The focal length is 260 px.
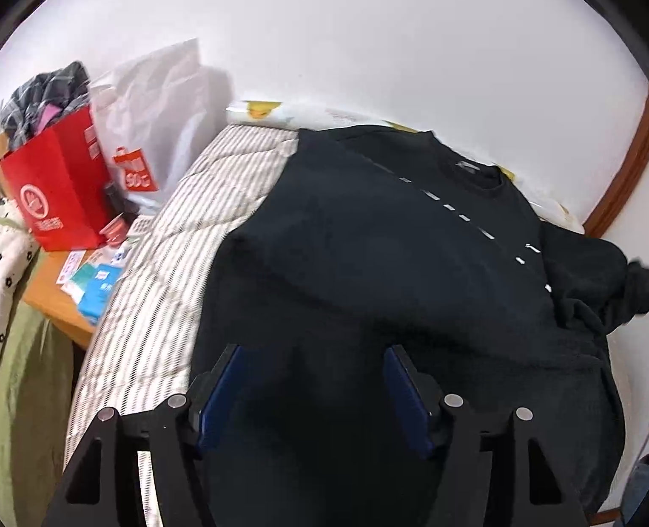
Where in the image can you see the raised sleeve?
(595, 280)

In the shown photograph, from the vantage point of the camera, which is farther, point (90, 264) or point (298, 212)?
point (90, 264)

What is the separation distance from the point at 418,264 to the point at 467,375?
0.361 feet

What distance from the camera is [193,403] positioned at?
0.068 metres

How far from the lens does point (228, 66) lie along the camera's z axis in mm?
340

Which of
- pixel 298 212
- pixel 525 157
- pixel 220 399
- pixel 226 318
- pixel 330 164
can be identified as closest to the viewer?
pixel 220 399

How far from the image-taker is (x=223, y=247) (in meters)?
0.195

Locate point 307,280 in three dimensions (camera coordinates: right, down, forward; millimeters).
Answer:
(-13, 13, 196)

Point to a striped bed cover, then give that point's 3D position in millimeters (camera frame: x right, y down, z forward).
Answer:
(183,250), at (-128, -13, 212)

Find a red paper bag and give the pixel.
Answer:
(59, 186)

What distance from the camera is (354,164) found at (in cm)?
30.5

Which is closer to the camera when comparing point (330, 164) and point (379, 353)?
point (379, 353)

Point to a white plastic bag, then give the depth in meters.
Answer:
[153,126], 0.302 meters

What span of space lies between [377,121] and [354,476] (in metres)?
0.469

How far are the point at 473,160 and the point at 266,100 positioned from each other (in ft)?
1.336

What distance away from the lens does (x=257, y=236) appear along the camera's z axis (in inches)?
7.87

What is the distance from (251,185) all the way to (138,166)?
242mm

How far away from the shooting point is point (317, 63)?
344mm

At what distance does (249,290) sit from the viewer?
183 mm

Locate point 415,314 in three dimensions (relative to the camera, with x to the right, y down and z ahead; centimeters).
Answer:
(7.1, 3.9, 19.4)

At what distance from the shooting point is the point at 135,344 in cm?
15.0

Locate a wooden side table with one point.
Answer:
(55, 301)

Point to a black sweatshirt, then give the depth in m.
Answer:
(382, 259), 0.226 m
